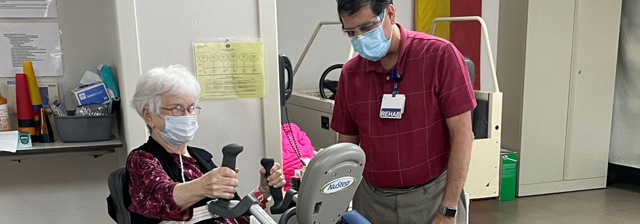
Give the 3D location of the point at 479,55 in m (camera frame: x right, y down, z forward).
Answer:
(1.46, -0.52, 4.62)

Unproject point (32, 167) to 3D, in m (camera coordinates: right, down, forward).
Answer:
(-1.45, 0.28, 2.54)

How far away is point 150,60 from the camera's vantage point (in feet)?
6.62

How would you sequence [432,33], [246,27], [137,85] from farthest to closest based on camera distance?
[432,33] → [246,27] → [137,85]

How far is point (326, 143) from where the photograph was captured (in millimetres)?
3199

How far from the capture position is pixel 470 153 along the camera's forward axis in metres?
1.76

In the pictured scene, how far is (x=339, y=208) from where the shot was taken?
1332 millimetres

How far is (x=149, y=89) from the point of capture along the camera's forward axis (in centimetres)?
168

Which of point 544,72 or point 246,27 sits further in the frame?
point 544,72

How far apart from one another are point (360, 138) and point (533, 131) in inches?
110

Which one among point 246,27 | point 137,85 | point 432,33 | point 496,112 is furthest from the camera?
point 432,33

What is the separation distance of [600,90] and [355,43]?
3.41m

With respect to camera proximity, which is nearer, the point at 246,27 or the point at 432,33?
the point at 246,27

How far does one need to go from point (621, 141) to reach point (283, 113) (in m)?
3.18

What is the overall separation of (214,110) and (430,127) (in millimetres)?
914

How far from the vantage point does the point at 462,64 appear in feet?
5.80

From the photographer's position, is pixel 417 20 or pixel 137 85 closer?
pixel 137 85

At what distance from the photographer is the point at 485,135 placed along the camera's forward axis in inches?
129

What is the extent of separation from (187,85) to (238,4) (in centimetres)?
57

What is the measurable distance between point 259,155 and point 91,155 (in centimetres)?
90

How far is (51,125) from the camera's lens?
2387 millimetres

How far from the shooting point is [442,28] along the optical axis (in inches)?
184

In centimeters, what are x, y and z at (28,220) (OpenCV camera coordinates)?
(-149, 55, 257)
